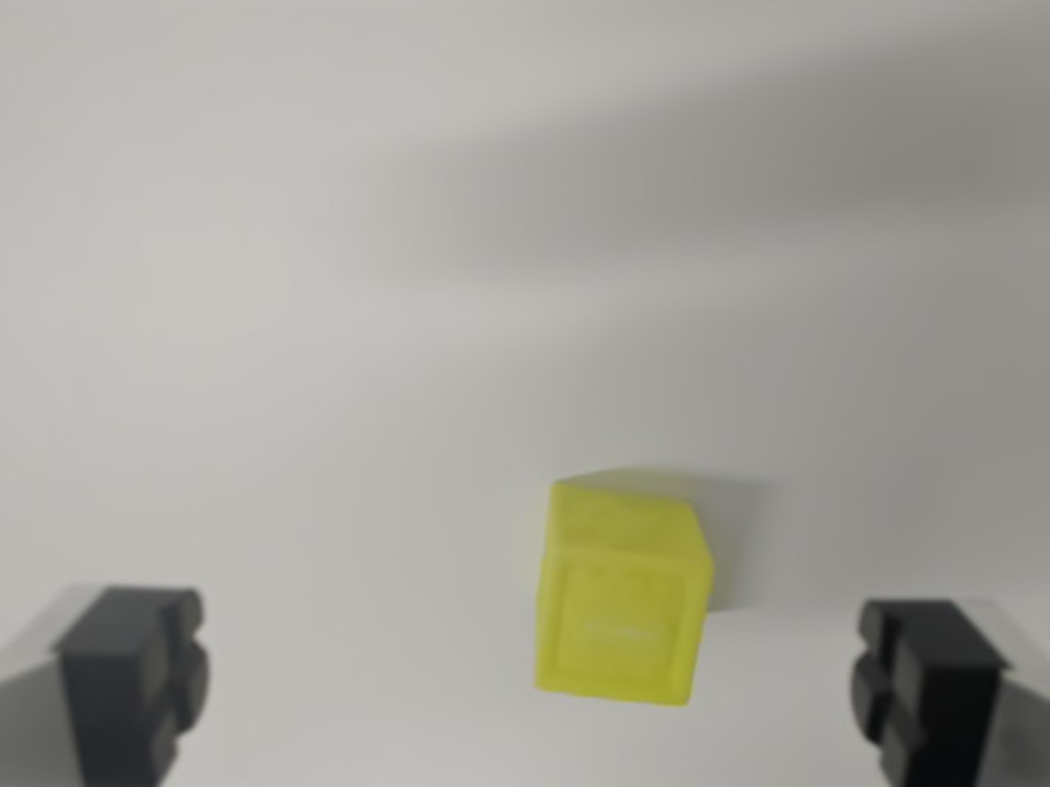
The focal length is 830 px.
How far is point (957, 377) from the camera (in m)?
0.308
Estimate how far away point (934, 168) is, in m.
0.287
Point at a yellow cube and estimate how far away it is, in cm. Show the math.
Location: (629, 569)
Edges: (611, 697), (637, 495)
Size in pixels = √((637 − 611)² + (697 − 495)²) = 204 px
Physical size ≈ 7.3 cm
Depth = focal length × physical size ÷ size in pixels = 830 × 7.3 ÷ 204 = 29.7 cm
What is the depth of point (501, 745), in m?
0.358
